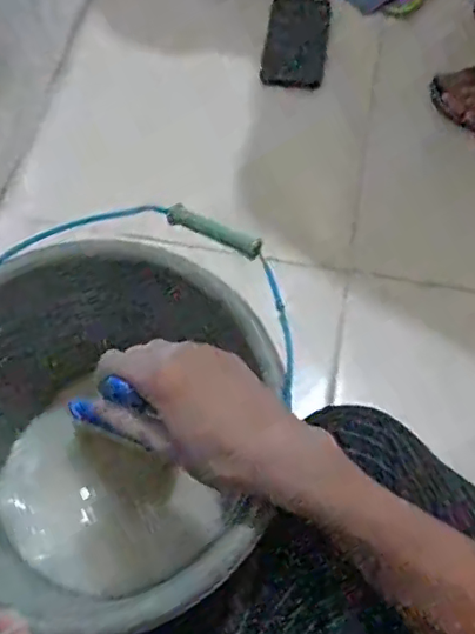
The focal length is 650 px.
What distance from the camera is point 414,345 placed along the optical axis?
68.2 cm

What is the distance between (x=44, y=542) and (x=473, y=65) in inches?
29.22

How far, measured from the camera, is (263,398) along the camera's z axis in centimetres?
40.4

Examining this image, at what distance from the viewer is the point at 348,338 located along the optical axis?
685mm

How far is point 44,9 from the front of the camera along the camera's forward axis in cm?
78.5

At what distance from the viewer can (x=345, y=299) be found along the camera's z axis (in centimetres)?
68.9

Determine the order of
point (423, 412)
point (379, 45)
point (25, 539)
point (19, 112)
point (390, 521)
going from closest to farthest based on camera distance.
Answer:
1. point (390, 521)
2. point (25, 539)
3. point (423, 412)
4. point (19, 112)
5. point (379, 45)

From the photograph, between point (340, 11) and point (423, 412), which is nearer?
point (423, 412)

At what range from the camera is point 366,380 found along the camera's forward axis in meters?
0.676

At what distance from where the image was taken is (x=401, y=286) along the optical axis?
0.692 metres

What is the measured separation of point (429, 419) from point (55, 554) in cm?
38.1

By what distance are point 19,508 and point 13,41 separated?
19.92 inches

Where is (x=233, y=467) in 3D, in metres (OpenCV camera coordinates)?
(-0.002, 0.091, 0.394)

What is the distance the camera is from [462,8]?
87.9 centimetres

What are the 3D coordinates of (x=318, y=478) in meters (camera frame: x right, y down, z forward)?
(0.049, 0.098, 0.396)

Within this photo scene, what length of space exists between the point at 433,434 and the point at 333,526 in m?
0.303

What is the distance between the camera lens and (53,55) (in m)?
0.811

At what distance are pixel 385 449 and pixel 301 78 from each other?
0.589 metres

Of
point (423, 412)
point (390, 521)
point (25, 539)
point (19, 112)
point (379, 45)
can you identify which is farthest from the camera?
point (379, 45)

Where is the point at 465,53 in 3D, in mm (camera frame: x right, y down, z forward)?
(294, -340, 842)

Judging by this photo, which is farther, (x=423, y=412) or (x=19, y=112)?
(x=19, y=112)

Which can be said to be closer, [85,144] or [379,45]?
[85,144]

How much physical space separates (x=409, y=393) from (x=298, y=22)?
52.4cm
